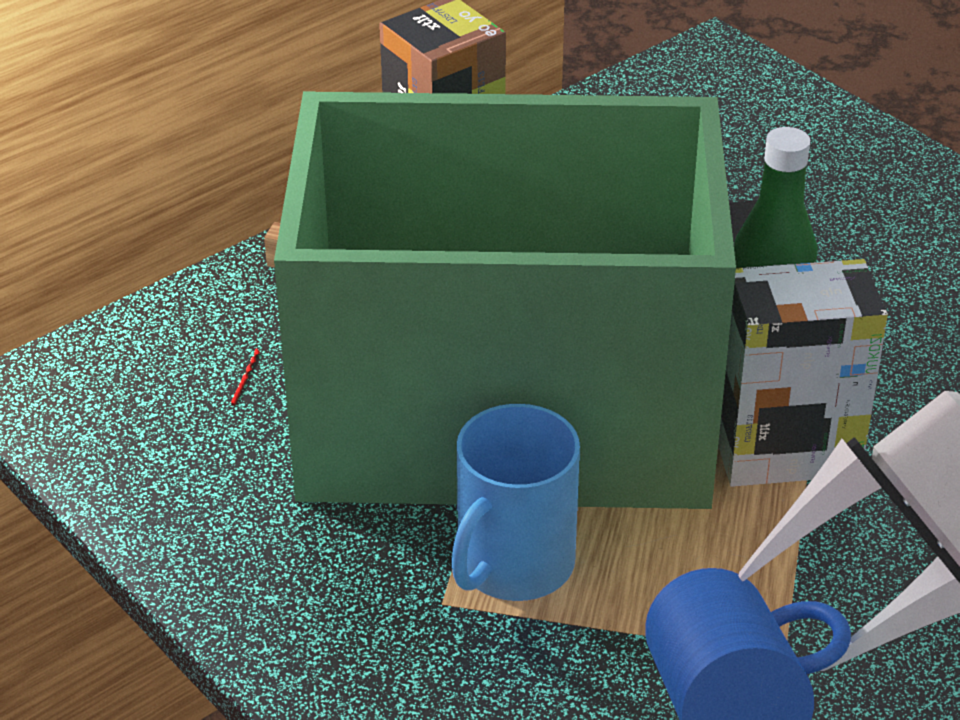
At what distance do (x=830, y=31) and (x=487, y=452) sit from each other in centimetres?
234.4

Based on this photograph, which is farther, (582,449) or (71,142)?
(71,142)

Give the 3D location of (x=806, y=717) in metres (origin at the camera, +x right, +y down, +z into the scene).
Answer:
(0.178, 0.195, 1.102)

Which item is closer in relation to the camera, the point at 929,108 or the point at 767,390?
the point at 767,390

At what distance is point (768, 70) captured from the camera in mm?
1893

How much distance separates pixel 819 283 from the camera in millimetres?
1402

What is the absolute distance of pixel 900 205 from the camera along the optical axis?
173.0cm

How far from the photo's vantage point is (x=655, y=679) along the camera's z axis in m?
1.332

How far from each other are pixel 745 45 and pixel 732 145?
0.556ft

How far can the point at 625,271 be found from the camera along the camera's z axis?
51.69 inches

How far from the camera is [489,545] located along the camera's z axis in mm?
1356

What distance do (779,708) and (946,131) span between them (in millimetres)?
2375

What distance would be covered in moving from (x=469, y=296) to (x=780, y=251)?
24.5 cm

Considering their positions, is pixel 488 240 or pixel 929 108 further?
pixel 929 108

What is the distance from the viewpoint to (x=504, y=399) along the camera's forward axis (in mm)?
1388

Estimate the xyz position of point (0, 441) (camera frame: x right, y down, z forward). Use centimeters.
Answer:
(-35.8, 6.1, 150.9)

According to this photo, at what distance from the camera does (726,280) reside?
1.315 meters
